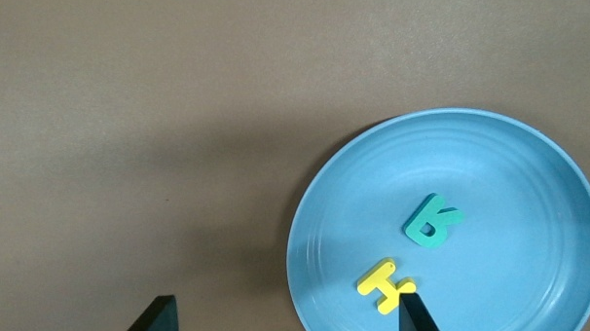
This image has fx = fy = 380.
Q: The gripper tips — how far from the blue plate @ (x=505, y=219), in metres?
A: About 0.163 metres
